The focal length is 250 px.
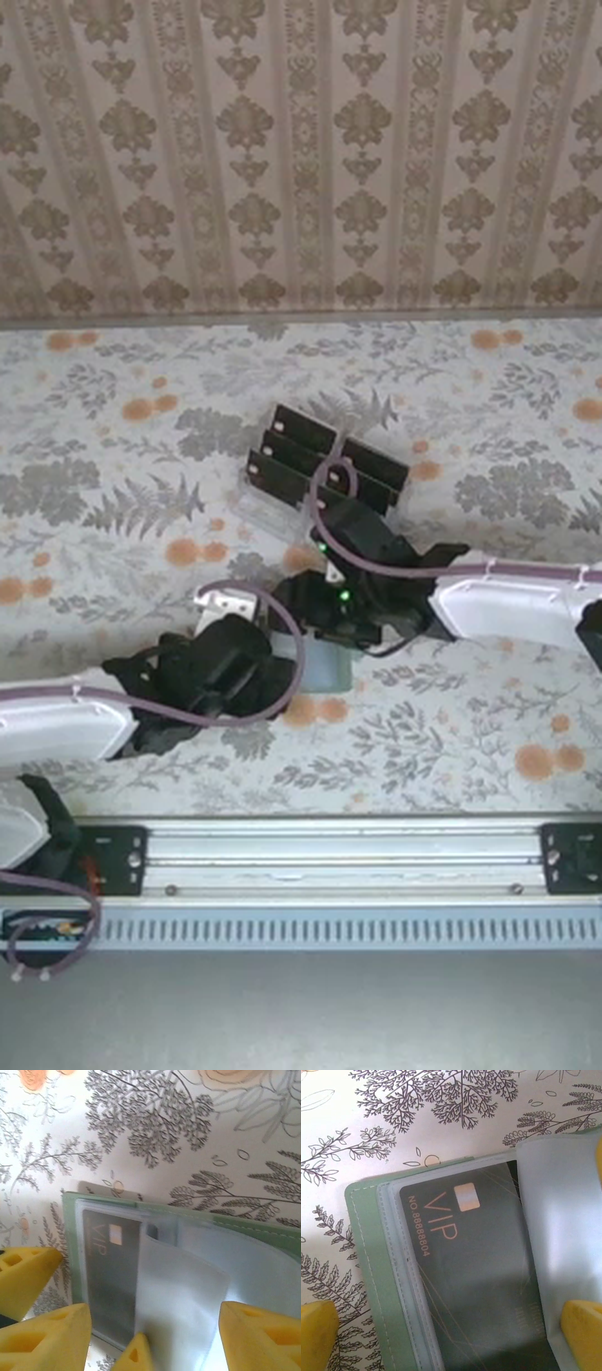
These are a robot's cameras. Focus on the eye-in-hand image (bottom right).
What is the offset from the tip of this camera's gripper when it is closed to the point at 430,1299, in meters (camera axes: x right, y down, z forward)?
(-0.011, -0.005, -0.001)

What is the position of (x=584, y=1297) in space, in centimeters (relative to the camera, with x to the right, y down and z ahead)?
(5.2, 3.0, 9.4)

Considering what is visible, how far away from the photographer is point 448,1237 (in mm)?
97

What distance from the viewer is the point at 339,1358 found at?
96mm

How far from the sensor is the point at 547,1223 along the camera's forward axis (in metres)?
0.095

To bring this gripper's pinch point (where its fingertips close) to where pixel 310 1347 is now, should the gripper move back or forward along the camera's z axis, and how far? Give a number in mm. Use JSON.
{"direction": "back", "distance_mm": 19}

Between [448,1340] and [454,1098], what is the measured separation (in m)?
0.112

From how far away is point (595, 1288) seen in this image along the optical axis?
9.4cm

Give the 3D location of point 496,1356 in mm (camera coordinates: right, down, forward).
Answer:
(17, 51, 90)

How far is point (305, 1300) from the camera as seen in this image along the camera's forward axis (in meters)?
0.101

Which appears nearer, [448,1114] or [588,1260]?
[588,1260]

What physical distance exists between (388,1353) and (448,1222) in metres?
0.054

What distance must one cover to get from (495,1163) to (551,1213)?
0.102ft

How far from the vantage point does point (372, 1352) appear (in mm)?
97

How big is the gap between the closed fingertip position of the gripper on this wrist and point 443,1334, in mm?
10

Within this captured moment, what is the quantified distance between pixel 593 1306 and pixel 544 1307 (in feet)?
0.056

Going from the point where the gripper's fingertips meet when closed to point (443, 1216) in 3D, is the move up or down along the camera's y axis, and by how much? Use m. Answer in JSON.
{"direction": "up", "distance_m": 0.036}

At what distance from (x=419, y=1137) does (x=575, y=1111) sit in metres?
0.080

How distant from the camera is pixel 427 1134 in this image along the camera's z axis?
0.118 meters

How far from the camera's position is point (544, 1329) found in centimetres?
9.3

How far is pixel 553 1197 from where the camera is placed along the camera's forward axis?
0.318 ft

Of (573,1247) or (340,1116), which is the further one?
(340,1116)

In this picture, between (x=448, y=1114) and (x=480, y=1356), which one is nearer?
(x=480, y=1356)

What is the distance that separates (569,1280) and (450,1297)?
4.6cm

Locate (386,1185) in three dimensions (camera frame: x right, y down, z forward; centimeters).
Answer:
(-2.7, -1.4, 10.0)
